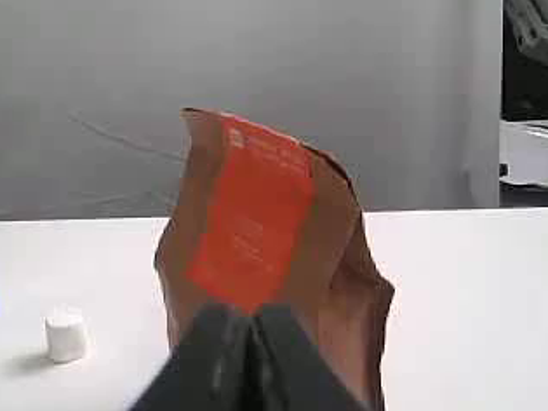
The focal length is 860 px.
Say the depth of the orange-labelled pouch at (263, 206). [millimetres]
Somewhere near 357 millimetres.
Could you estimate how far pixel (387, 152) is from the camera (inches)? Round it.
Roughly 40 inches from the viewpoint.
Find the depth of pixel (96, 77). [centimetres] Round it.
It's about 96 centimetres away.
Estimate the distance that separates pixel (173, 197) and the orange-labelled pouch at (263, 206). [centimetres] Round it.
Estimated: 66 centimetres.
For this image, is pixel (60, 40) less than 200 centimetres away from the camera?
yes
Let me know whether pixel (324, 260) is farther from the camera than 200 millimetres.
yes
